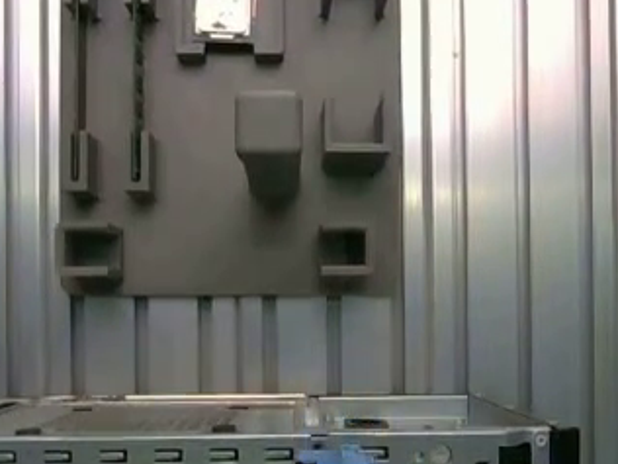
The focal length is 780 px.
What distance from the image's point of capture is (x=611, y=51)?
504 millimetres

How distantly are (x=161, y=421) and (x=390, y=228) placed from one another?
202 mm

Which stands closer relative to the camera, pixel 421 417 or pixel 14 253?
pixel 421 417

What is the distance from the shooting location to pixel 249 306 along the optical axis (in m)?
0.478

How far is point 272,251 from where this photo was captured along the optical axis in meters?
0.478

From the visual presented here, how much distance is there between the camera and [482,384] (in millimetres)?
475

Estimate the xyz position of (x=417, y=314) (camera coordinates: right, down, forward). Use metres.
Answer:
(0.068, 0.052, 0.480)

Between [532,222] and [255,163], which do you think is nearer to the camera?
[255,163]

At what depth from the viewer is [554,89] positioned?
50.0 centimetres

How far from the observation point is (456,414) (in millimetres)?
455

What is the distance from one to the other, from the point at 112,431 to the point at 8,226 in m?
0.219

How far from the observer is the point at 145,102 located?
485 mm

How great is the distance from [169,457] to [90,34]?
0.961 ft

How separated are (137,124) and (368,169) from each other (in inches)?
5.52

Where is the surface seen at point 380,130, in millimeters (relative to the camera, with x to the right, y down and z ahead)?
(42, -58, 463)

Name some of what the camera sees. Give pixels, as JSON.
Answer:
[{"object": "grey fixture plate", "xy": [233, 122]}]

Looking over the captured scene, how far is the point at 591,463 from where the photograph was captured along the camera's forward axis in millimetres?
471

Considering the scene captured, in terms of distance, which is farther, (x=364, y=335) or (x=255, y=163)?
(x=364, y=335)
